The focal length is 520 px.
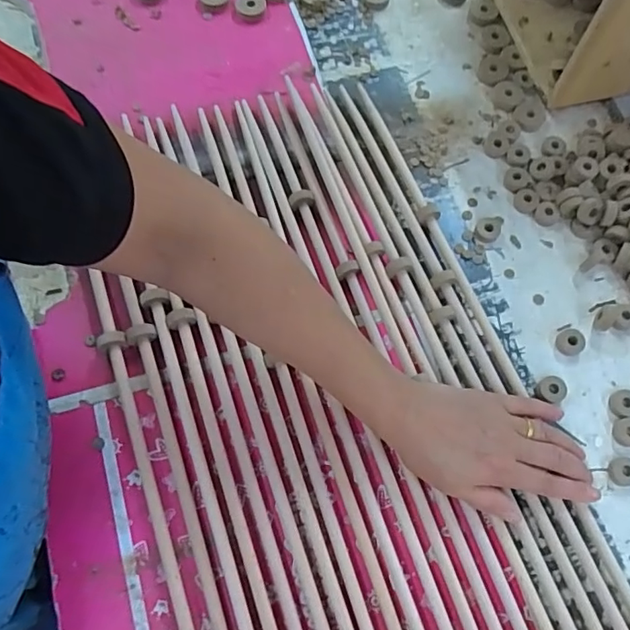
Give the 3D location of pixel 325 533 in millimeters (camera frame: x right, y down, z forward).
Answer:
(9, 182, 422)

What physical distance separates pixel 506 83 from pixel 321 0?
0.798ft

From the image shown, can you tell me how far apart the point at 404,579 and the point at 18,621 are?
1.014 ft

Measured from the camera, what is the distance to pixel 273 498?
42.9 centimetres

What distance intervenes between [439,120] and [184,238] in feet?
1.24

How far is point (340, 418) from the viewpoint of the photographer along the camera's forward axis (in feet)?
1.50

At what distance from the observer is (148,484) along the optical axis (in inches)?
17.05

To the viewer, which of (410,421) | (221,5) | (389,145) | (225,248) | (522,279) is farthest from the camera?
(221,5)

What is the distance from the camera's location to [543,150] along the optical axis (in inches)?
22.32

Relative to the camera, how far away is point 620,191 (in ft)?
1.70

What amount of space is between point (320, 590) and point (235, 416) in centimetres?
16.1

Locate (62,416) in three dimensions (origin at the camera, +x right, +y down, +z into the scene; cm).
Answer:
(-21.4, 8.7, 45.1)

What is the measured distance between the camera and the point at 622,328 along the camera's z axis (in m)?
0.49

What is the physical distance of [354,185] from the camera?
552 millimetres

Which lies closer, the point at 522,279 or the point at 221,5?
the point at 522,279

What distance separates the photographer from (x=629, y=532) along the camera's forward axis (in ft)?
1.38

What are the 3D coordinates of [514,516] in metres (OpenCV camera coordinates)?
(0.162, 0.164, 0.405)

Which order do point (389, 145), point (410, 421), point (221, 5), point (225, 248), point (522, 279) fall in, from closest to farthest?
1. point (225, 248)
2. point (410, 421)
3. point (522, 279)
4. point (389, 145)
5. point (221, 5)

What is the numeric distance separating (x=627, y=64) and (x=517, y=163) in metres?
0.15

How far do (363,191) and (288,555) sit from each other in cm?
35.9

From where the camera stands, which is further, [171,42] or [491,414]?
[171,42]

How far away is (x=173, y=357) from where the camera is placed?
47.3 cm
